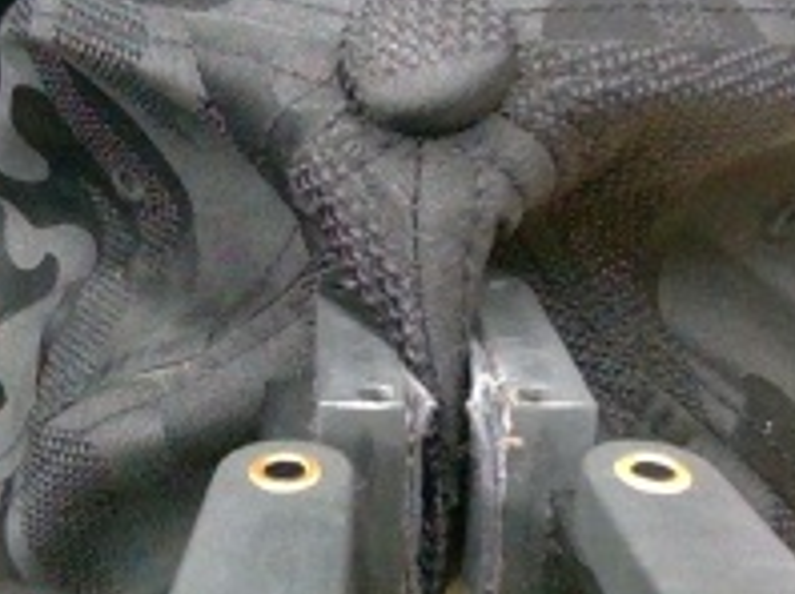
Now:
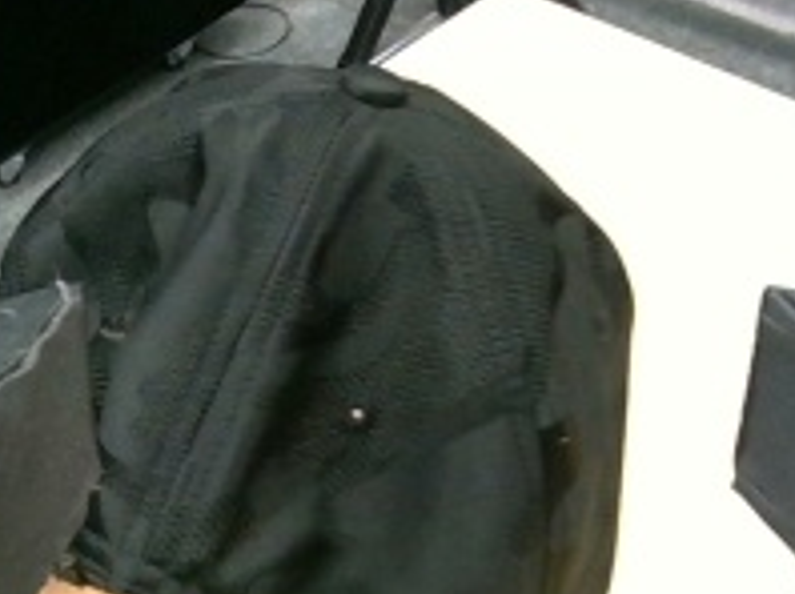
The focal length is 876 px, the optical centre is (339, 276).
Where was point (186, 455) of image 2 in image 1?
moved
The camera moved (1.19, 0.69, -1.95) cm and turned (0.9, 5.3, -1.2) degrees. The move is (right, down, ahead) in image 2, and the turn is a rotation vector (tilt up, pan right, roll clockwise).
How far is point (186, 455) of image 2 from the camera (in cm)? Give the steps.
In image 1: it moved, so can't triangulate
Depth ≈ 16.9 cm
